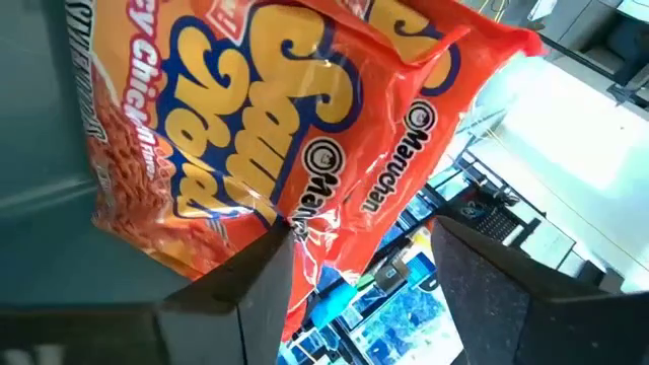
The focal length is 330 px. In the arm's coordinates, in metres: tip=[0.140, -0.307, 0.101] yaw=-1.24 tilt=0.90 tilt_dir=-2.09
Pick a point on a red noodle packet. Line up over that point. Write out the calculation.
Red noodle packet: pixel (294, 132)
Spot straight below the gripper: (191, 63)
Offset right in the picture ≈ 0.000 m
Offset up in the picture ≈ 0.027 m (as if seen from straight overhead; perspective puts the point's pixel below the landing spot)
Picture right, in the arm's axes = (cos(yaw), sin(yaw)) = (cos(-1.24), sin(-1.24)) = (0.325, -0.946)
Picture up, in the arm's axes = (-sin(yaw), cos(yaw)) = (0.946, 0.325)
Move = offset right × picture right + offset up × picture up = 0.000 × (0.325, -0.946) + 0.027 × (0.946, 0.325) = (0.026, 0.009) m
Goal = tip + move = (0.140, -0.307) + (0.026, 0.009) = (0.166, -0.298) m
Distance to move = √(0.026² + 0.009²) = 0.028 m
Lined up to begin with (within 0.02 m)? 0.028 ≥ 0.02, so no
